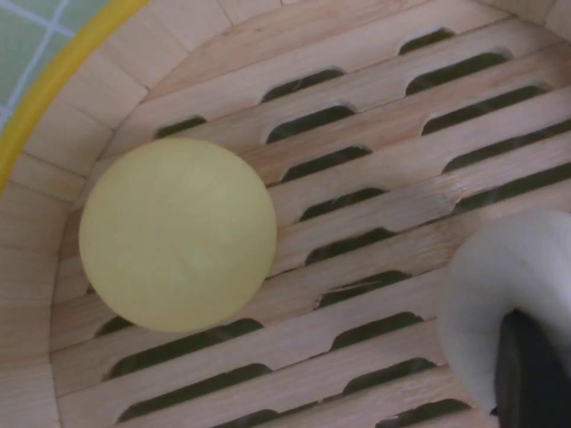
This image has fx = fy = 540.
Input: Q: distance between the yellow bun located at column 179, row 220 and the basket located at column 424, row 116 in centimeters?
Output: 8.2 cm
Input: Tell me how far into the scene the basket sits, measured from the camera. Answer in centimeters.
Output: 17.2 cm
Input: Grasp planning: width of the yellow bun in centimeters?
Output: 5.3 cm
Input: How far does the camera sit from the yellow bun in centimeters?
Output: 14.1 cm
